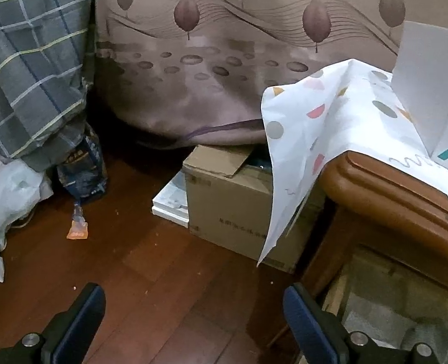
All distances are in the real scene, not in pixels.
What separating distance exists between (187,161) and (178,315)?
0.350m

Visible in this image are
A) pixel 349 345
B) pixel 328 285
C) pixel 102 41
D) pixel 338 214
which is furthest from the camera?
pixel 102 41

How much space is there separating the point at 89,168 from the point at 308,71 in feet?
2.186

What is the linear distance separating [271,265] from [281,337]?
0.217m

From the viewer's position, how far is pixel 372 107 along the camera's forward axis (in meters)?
0.225

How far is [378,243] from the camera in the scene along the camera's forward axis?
0.196 m

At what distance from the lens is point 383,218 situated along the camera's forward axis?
0.474 ft

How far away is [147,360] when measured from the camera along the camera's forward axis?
17.24 inches

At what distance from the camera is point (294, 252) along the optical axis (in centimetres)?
57.9

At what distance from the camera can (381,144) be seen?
0.558ft

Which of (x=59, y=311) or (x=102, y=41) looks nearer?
(x=59, y=311)

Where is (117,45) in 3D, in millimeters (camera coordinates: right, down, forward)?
(-275, -387, 596)

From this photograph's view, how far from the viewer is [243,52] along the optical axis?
505 millimetres

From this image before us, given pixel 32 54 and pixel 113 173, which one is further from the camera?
pixel 113 173

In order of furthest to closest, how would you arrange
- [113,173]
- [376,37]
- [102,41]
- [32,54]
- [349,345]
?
[113,173], [102,41], [32,54], [376,37], [349,345]

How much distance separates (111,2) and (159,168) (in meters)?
0.606

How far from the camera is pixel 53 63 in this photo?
1.890ft

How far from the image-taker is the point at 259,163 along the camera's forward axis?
23.20 inches

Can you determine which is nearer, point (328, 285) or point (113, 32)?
point (328, 285)

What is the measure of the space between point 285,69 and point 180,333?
24.05 inches

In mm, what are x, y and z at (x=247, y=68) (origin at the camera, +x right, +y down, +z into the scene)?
(58, -249, 528)

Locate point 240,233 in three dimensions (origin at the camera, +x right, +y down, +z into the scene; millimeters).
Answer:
(42, 121, 607)

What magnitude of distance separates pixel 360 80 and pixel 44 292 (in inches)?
32.50
